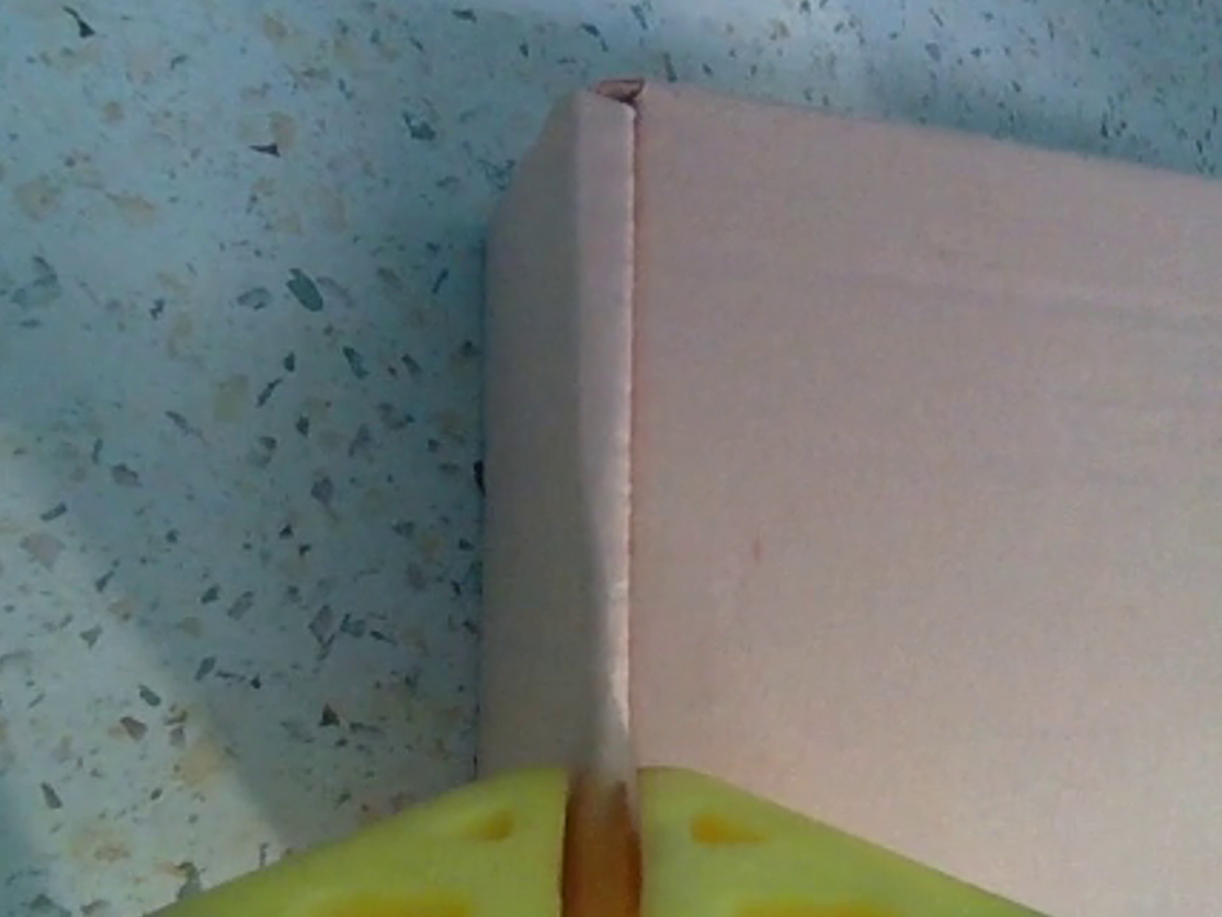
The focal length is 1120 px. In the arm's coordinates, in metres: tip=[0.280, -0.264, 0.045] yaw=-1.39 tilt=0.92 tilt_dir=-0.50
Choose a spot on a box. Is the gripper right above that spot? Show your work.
Box: at (1043, 541)
Spot straight below the gripper: (392, 788)
Error right in the image ~ 0.059 m
Error up in the image ~ 0.027 m
Image right, in the arm's axes = (cos(yaw), sin(yaw)) = (cos(-1.39), sin(-1.39)) = (0.180, -0.984)
Image up, in the arm's axes = (-sin(yaw), cos(yaw)) = (0.984, 0.180)
Move = error right * image right + error up * image up = 0.059 * (0.180, -0.984) + 0.027 * (0.984, 0.180) = (0.037, -0.053) m
New position = tip + move = (0.280, -0.264) + (0.037, -0.053) = (0.317, -0.317) m
Distance to move = sqrt(0.037**2 + (-0.053)**2) = 0.065 m
Lined up (within 0.02 m)? 0.065 >= 0.02, so no
